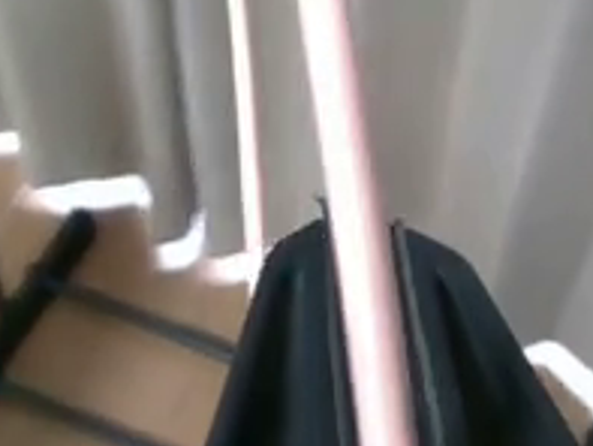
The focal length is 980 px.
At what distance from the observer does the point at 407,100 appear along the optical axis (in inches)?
37.41

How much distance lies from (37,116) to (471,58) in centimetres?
53.1

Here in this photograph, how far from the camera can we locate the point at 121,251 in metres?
1.26

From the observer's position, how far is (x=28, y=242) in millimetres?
1278

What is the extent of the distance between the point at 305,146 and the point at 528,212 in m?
0.25

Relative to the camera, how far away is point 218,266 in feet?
4.12

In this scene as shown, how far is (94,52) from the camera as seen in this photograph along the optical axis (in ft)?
3.47

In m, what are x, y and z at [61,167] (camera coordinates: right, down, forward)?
(-0.297, -0.069, 1.248)

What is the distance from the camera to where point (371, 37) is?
2.936 feet

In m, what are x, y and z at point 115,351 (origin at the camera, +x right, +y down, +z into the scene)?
(-0.219, 0.157, 1.183)

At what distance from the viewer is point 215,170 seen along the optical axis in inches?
45.59

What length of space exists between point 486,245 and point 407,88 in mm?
258

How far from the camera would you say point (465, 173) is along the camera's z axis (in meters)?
1.04

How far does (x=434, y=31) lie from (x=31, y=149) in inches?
22.72

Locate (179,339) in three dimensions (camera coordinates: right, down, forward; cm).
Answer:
(-14.2, 14.2, 118.4)

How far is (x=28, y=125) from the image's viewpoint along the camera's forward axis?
1.19m
